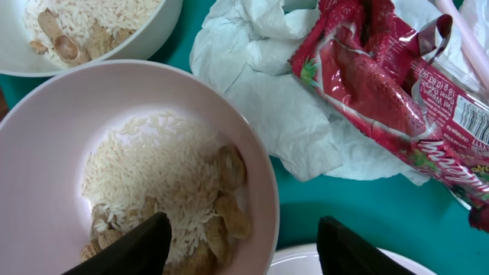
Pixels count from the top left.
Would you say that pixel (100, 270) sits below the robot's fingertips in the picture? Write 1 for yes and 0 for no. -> 1
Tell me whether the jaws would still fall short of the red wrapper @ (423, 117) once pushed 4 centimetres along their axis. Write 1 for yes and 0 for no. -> 0
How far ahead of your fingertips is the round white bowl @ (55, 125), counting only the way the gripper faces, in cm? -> 2.8 centimetres
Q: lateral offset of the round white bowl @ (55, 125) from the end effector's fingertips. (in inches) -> Left: 3.2 inches
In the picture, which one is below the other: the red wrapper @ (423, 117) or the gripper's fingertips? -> The gripper's fingertips
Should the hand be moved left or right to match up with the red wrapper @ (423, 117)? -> Right
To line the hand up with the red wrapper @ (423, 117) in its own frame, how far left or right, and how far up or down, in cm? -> Right: 6.9 centimetres, up: 3.8 centimetres
